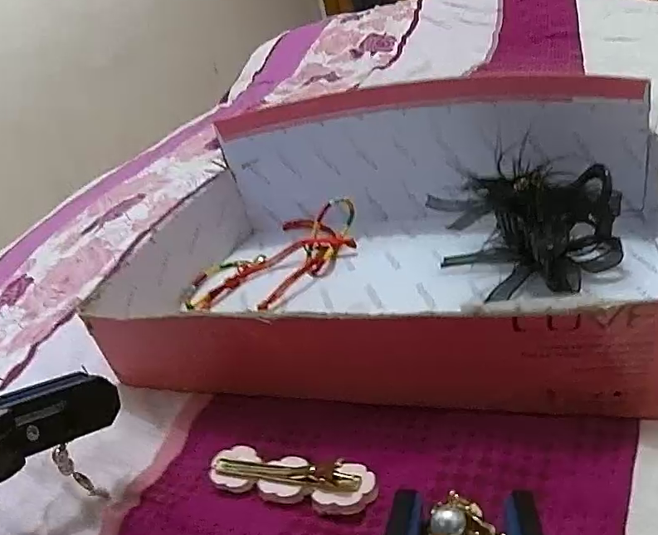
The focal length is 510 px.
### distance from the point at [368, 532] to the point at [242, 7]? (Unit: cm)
The distance separating the point at [368, 532] and the point at [242, 7] is roughly 283.5cm.

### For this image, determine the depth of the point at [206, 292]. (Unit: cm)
From the look of it, the point at [206, 292] is 30.7cm from the camera.

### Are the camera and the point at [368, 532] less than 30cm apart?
yes

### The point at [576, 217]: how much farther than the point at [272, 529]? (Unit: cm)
The depth offset of the point at [576, 217] relative to the point at [272, 529] is 5.7cm.

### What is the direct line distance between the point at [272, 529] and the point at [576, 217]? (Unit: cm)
The 3D distance between the point at [272, 529] and the point at [576, 217] comes to 17.6cm.

